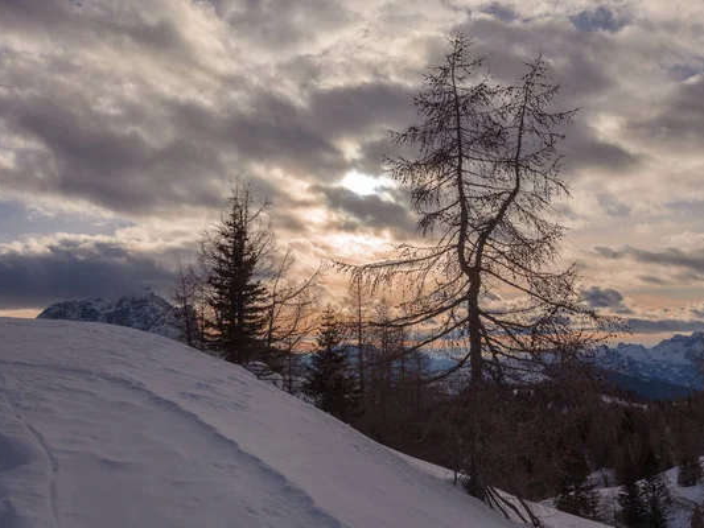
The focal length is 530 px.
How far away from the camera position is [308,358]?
36012 mm

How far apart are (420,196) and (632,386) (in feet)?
16.7

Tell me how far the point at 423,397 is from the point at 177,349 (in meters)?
5.57

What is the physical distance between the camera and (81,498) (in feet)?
13.8

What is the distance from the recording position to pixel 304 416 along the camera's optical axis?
9486 millimetres

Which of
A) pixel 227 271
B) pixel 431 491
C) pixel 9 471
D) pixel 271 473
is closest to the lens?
pixel 9 471

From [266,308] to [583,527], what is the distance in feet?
49.9

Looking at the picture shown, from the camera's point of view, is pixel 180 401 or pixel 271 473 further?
pixel 180 401

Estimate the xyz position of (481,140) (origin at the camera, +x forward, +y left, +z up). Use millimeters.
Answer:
(10579, -2565, 2446)

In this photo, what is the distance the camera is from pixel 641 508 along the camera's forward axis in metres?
43.7

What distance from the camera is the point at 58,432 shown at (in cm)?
524

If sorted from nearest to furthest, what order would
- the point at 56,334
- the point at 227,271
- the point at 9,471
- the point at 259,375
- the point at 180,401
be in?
the point at 9,471
the point at 180,401
the point at 56,334
the point at 259,375
the point at 227,271

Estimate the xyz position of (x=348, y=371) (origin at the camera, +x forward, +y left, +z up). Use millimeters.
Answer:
(10304, 78, -2085)

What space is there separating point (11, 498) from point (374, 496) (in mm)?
3972

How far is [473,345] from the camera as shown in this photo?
32.2 ft

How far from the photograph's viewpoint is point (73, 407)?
19.7ft

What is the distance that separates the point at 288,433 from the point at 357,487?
157 cm

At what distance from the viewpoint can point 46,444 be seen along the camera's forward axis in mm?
4931

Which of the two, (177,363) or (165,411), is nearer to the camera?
(165,411)

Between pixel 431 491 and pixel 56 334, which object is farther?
pixel 56 334

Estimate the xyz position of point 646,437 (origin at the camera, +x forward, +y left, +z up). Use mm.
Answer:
(50830, -28001, -16527)

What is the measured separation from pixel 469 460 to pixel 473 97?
273 inches

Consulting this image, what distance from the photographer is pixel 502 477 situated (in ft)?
30.7
